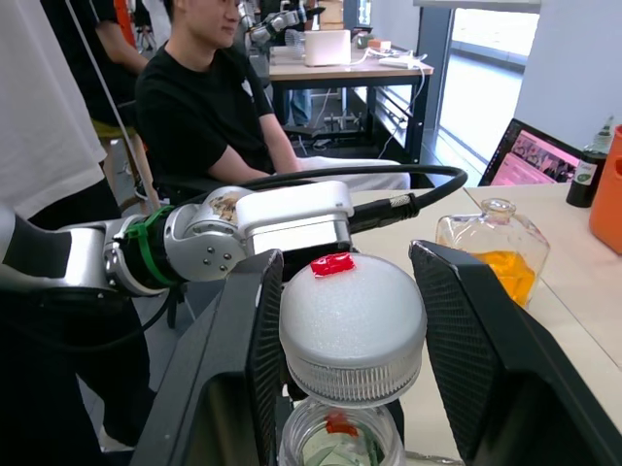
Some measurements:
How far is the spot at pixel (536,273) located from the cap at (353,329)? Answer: Roughly 34.9 centimeters.
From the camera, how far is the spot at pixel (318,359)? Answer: Roughly 8.3 centimeters.
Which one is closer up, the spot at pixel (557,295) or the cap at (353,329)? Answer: The cap at (353,329).
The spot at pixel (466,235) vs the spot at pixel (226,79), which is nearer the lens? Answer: The spot at pixel (466,235).
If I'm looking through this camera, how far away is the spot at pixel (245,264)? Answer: Roughly 8.8 centimeters.
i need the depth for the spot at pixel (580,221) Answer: Roughly 59.6 centimeters.
